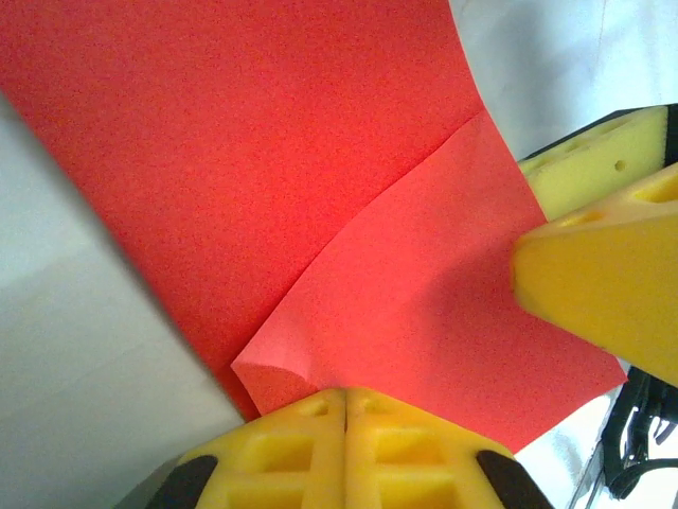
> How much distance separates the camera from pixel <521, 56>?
That's 13.6 centimetres.
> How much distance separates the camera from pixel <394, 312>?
That's 10.2 centimetres.
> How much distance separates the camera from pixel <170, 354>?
That's 6.7 centimetres.
